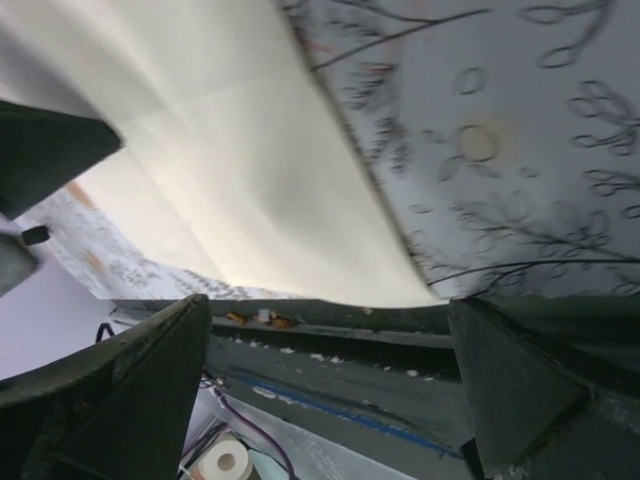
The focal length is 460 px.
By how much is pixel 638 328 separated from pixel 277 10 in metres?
0.112

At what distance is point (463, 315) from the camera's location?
133mm

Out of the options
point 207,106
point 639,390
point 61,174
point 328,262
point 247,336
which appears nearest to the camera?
point 639,390

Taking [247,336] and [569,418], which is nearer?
[569,418]

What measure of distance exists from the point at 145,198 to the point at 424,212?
0.172 metres

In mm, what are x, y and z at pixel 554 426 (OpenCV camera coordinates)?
(40, 32, 77)

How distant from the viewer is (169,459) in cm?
11.1

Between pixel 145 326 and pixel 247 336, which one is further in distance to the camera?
pixel 247 336

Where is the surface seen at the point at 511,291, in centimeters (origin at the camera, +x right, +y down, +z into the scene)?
(5.0, 1.3, 11.8)

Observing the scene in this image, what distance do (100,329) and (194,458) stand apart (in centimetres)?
31.1

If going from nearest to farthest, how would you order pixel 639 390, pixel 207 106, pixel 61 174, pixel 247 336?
pixel 639 390 < pixel 207 106 < pixel 61 174 < pixel 247 336

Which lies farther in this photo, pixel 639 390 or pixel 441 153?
pixel 441 153

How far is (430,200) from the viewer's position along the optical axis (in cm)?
11.4

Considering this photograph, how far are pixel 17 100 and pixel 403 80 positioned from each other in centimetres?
25.8

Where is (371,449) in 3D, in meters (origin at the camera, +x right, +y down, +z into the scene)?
(0.036, 0.146, 0.318)

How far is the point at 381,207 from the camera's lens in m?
0.127

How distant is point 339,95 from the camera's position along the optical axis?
0.353ft

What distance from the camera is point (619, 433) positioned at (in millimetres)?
59

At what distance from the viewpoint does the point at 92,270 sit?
568 mm

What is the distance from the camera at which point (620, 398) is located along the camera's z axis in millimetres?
61

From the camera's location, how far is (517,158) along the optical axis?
0.295 feet

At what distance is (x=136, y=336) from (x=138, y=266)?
29.5cm

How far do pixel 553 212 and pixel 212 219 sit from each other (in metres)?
0.145
